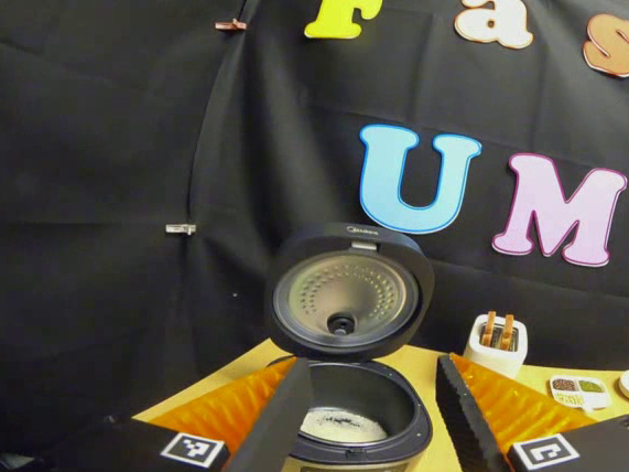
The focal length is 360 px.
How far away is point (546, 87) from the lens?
727 mm

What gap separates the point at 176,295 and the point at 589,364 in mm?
1338

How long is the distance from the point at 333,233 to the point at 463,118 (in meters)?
0.653

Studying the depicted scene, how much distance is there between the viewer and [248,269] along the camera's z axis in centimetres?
110.0

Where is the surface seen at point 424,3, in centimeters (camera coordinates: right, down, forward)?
(30.4, -79.9, 81.3)

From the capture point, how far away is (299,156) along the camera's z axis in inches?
40.09

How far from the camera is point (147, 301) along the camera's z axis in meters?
0.974

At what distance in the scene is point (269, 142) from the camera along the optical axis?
103.2 centimetres

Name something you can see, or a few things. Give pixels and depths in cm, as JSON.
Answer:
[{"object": "rice cooker", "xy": [353, 448], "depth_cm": 34.4}]

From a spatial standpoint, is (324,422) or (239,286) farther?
(239,286)

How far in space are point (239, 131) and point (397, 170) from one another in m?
0.524

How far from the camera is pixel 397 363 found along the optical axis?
2.706 ft

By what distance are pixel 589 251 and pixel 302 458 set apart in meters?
0.908

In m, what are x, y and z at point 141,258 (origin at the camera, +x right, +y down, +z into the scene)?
(-0.506, 0.084, 0.938)

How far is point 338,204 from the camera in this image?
40.16 inches

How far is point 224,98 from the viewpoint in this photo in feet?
3.453

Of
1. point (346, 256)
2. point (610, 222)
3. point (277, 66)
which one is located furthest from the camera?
point (277, 66)

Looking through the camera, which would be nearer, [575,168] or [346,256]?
[346,256]
